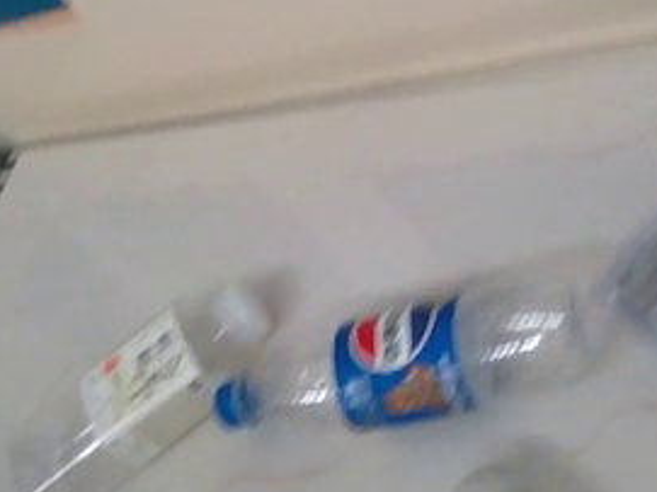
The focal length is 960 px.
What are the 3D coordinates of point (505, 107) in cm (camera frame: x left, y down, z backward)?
(-11.9, -9.2, -63.4)

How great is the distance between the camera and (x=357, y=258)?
0.636m

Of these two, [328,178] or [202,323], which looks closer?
[202,323]

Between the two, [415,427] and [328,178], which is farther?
[328,178]

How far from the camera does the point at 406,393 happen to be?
505 mm

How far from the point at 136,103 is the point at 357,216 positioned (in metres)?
0.300

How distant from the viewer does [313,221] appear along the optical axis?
26.66 inches

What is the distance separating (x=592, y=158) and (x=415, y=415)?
0.193 meters

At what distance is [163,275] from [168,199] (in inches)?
2.96

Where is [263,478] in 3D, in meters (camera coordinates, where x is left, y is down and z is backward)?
(0.039, 0.142, -0.582)

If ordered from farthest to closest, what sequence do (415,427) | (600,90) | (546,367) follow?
(600,90)
(415,427)
(546,367)

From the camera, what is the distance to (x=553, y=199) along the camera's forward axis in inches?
22.53

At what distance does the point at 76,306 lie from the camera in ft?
2.539

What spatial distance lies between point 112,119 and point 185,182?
153 millimetres

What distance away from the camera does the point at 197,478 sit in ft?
2.004

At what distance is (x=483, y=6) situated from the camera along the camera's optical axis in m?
0.633

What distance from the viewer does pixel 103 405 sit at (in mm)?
618

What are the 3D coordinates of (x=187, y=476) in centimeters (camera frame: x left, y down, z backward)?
(9.0, 14.8, -61.6)

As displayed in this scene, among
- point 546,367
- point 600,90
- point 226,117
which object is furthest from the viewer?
point 226,117

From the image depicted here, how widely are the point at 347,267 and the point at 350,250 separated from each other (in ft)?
0.043

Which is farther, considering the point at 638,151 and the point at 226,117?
the point at 226,117

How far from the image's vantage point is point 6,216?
90.6cm

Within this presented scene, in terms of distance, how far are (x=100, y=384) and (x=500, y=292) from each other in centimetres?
27.8
